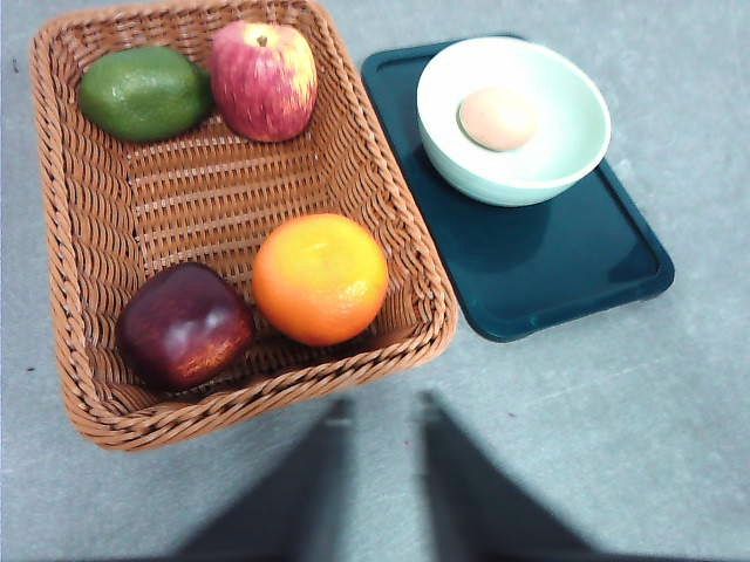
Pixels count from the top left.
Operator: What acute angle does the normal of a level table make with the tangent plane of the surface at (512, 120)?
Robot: 61°
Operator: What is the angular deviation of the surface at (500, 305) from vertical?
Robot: 87°
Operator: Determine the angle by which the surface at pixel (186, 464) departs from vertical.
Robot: 90°
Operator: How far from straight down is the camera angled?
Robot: 28°
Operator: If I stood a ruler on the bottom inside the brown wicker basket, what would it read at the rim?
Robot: 5.5 centimetres
